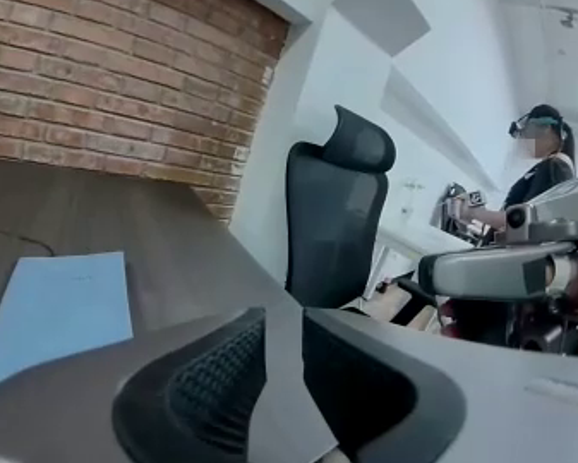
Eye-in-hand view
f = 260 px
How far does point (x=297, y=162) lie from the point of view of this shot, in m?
0.652
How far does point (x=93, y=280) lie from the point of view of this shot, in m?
0.295
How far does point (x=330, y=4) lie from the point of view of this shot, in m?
0.618
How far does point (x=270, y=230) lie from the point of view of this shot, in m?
0.890
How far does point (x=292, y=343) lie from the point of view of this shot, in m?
0.346
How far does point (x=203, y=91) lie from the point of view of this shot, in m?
0.717
